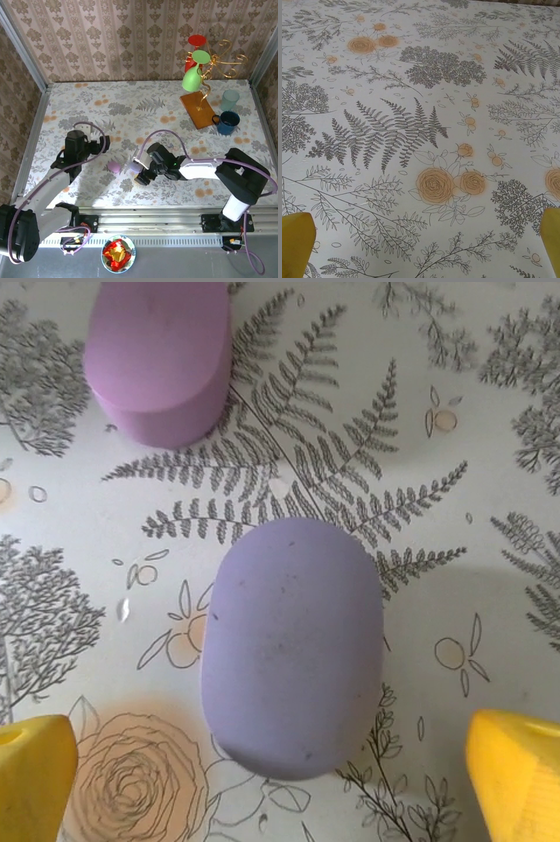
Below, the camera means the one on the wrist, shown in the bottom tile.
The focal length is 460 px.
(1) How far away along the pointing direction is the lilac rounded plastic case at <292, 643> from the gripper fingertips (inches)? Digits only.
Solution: 0.4
